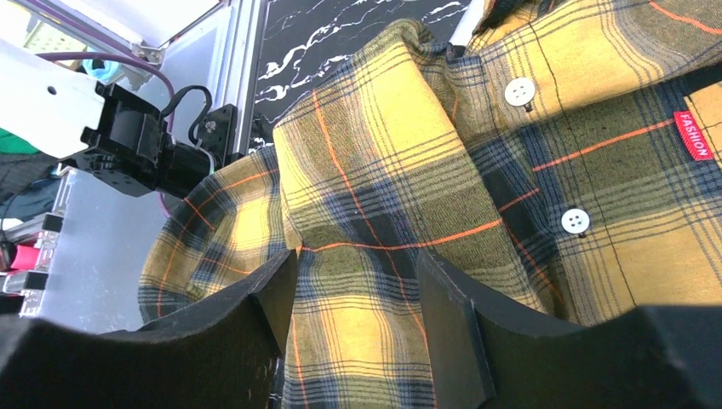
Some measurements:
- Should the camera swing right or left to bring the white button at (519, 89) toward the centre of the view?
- right
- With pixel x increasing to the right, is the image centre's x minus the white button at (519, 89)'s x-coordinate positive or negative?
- negative
